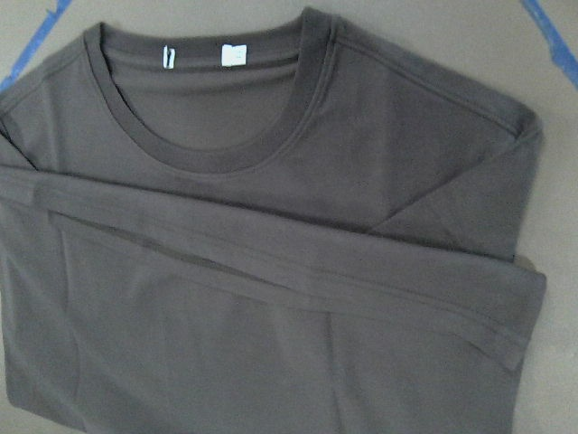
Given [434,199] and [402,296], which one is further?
[402,296]

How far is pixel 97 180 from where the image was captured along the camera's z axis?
0.358 m

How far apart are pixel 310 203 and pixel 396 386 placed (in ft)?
0.479

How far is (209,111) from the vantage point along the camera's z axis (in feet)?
1.009

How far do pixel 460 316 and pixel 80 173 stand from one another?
0.324m

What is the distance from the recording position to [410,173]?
26.9cm

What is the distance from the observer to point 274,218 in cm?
30.6

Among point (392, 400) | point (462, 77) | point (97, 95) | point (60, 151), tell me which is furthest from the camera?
point (60, 151)

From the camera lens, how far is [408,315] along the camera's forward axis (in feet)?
0.945

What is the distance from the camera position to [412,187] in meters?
0.270

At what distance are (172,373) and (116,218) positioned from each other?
145 mm

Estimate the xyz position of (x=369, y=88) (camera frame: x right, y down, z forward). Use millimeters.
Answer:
(51, -81, 266)

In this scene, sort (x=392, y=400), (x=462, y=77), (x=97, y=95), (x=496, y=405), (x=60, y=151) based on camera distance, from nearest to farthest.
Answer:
(x=462, y=77) < (x=496, y=405) < (x=392, y=400) < (x=97, y=95) < (x=60, y=151)

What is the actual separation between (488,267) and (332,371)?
0.448 ft

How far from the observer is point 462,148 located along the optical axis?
0.835 feet

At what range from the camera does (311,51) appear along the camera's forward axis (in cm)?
27.3

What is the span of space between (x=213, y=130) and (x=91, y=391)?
0.295 meters

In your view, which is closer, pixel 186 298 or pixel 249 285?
pixel 249 285

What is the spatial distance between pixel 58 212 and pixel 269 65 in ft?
0.780

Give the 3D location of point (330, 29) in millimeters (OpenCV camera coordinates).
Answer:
(26, -118, 265)

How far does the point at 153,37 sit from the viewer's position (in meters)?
0.310

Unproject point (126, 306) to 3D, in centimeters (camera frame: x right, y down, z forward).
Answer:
(-14.6, 8.1, 37.4)

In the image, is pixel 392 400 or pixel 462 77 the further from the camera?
pixel 392 400
